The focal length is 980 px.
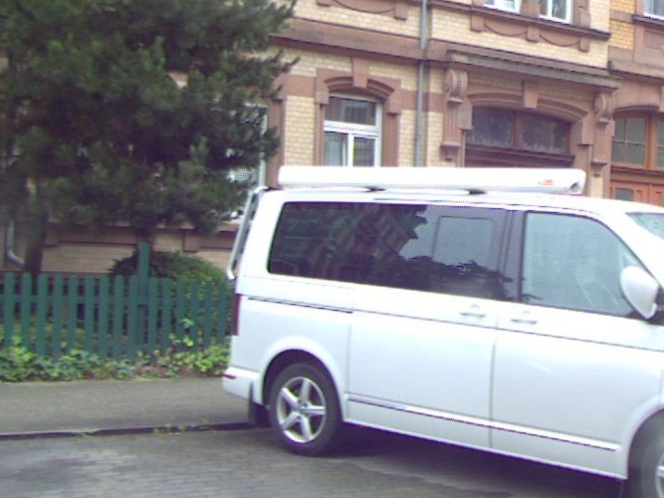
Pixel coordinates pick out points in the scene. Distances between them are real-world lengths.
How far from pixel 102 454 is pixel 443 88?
398 inches

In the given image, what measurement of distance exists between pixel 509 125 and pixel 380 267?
10557mm

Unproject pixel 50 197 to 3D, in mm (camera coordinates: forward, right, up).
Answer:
(9790, -2704, 472)

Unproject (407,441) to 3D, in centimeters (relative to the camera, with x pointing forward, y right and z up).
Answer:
(758, 60, -145)

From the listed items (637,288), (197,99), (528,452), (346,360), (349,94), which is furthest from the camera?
(349,94)

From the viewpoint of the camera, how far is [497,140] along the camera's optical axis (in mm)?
16580

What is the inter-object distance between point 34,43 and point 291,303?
4.13 meters

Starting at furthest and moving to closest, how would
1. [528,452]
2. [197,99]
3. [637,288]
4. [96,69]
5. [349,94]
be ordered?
[349,94], [197,99], [96,69], [528,452], [637,288]

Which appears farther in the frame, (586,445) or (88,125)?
(88,125)

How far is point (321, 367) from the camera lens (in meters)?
7.20

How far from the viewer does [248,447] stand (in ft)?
24.4

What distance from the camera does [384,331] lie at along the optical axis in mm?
6710

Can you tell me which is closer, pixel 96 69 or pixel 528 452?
pixel 528 452

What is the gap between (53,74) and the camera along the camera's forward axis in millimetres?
9566

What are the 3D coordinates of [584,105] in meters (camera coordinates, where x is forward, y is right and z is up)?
(17.03, 4.46, 2.43)

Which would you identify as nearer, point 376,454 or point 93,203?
point 376,454

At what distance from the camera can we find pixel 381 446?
739cm

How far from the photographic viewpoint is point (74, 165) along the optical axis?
33.4 ft

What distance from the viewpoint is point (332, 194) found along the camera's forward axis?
23.8ft

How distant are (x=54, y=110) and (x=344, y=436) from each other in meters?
4.73

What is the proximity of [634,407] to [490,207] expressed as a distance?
5.23 feet

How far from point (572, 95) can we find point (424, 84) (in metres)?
3.03

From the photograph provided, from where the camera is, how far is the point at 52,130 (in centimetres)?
1012
